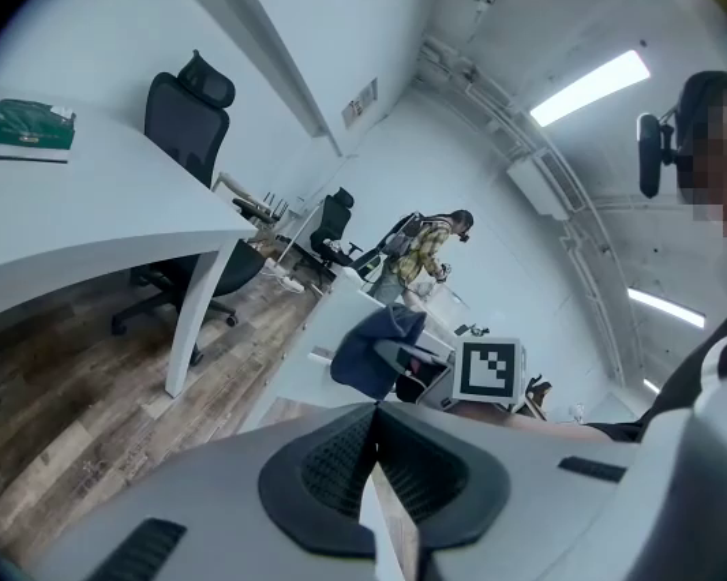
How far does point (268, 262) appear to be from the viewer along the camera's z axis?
75.22 inches

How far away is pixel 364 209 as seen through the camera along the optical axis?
264.1 cm

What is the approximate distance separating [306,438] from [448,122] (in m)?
3.405

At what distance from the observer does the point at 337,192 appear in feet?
7.792

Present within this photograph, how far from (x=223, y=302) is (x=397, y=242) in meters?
1.263

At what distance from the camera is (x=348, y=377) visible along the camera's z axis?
28.9 cm

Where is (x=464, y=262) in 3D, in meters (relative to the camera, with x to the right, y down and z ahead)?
(1.406, -0.409, 2.692)

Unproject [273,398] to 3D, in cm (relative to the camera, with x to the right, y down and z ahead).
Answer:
(-14.7, 17.2, 29.2)

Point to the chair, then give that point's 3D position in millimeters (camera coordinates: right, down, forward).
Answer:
(364,355), at (1, 94, 289)

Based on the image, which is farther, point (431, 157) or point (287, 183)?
point (431, 157)

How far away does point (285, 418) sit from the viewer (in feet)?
2.765

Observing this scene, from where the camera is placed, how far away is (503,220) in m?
2.507

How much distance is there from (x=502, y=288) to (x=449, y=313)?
6.715 ft

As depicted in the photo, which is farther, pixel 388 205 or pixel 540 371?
pixel 540 371

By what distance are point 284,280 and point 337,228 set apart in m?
1.021

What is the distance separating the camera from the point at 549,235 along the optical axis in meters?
2.473

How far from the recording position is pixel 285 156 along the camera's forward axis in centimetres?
171.7

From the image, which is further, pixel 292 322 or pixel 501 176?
pixel 501 176
